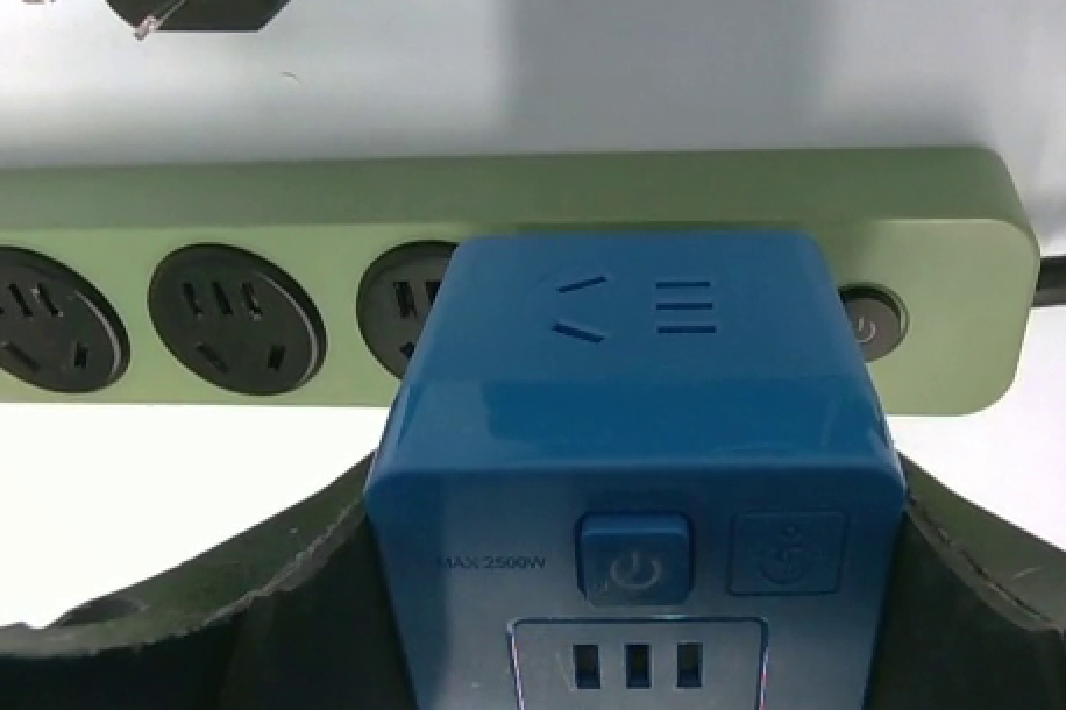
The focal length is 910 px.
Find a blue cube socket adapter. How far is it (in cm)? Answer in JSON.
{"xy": [638, 503], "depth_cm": 9.7}
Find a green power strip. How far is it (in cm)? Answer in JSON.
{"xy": [166, 208], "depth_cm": 16.1}
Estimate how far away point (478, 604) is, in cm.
10.3
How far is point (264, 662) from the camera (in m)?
0.07
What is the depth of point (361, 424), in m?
0.21
